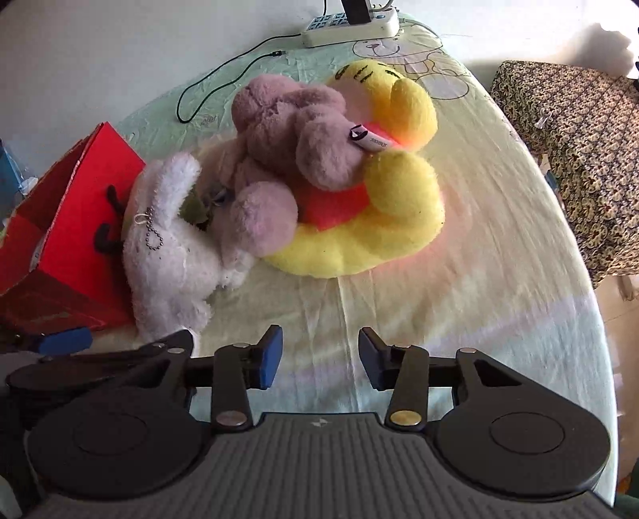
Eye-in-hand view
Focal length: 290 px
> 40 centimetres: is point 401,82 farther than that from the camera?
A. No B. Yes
A. No
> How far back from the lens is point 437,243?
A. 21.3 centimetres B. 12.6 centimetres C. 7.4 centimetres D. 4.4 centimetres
A. 21.3 centimetres
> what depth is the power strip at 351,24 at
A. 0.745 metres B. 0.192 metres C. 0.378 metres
C. 0.378 metres
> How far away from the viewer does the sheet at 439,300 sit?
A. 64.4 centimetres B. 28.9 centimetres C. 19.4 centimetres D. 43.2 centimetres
C. 19.4 centimetres
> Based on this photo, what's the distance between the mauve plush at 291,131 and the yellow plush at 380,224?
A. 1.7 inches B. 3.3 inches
B. 3.3 inches
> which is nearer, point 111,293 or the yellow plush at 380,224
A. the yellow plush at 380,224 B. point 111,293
A. the yellow plush at 380,224
